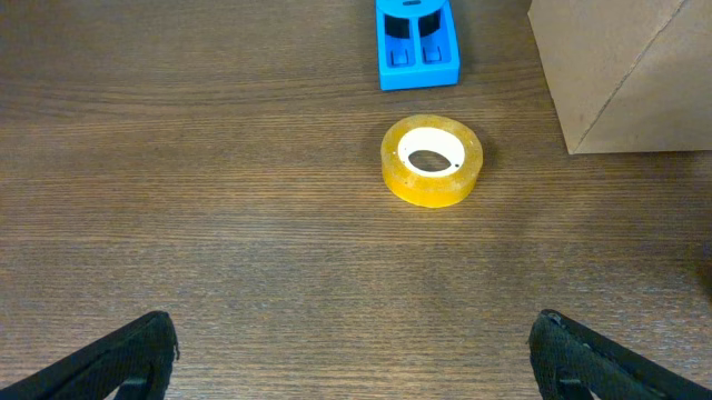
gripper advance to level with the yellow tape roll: 10.7 cm
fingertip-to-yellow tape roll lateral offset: right by 4.3 cm
